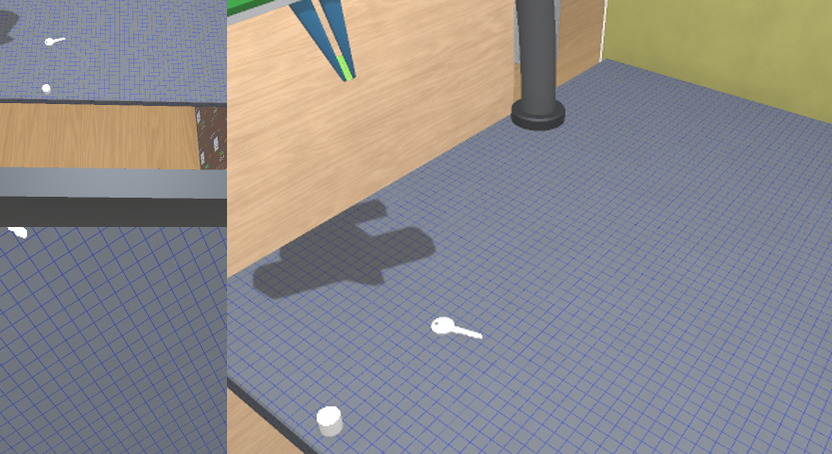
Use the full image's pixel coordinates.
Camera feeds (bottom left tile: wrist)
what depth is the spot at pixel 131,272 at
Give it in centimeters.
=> 42.1 centimeters.
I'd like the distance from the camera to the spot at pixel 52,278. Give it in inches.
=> 15.7 inches.
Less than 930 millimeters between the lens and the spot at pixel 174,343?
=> Yes.
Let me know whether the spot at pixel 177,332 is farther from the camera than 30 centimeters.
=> Yes.
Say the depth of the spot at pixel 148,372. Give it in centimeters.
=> 48.3 centimeters.
